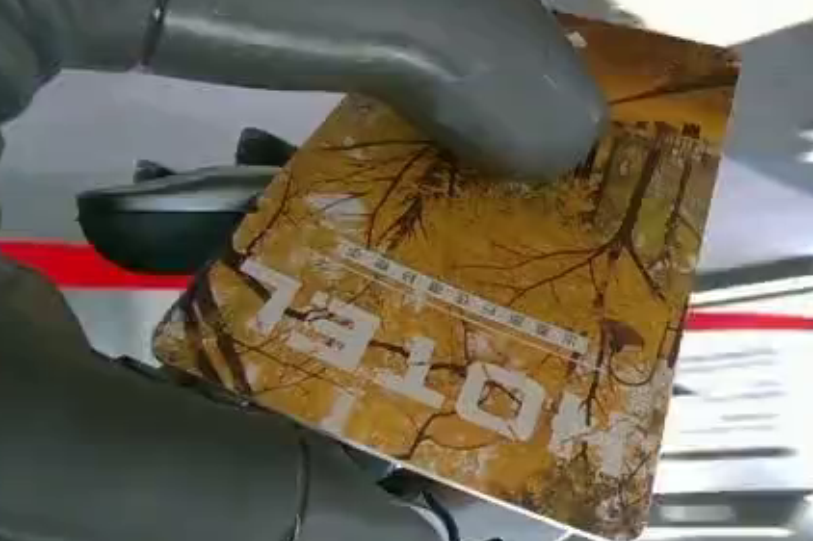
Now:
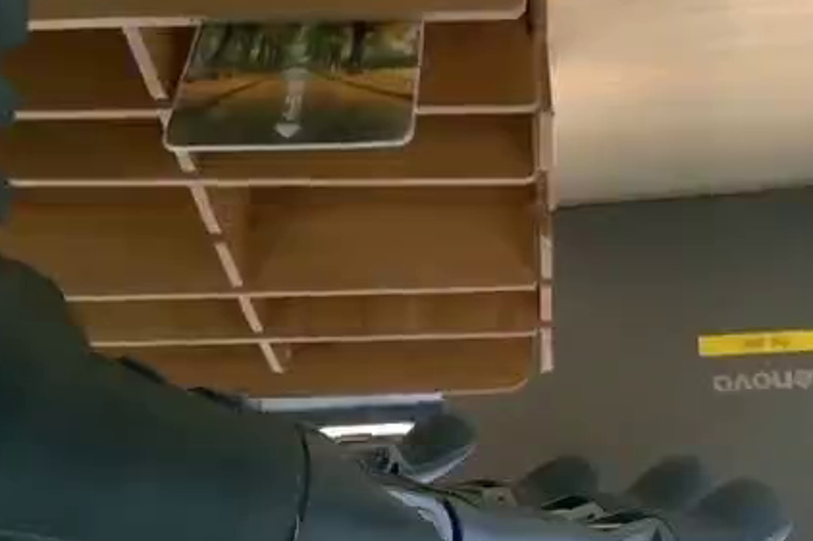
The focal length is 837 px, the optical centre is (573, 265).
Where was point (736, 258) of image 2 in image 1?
out of view
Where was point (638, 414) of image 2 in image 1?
out of view
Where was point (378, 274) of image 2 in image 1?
out of view
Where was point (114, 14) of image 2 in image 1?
out of view
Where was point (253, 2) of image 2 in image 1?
out of view
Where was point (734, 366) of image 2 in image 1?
out of view
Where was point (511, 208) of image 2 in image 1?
out of view
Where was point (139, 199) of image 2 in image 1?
out of view
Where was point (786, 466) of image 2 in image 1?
out of view
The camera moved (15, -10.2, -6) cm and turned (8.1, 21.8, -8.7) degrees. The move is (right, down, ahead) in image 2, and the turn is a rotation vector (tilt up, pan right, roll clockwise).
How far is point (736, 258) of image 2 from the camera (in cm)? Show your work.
Match in image 1: out of view, so can't triangulate
Estimated depth ≈ 48.2 cm
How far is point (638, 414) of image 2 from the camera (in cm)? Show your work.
Match in image 1: out of view, so can't triangulate
Estimated depth ≈ 43.2 cm
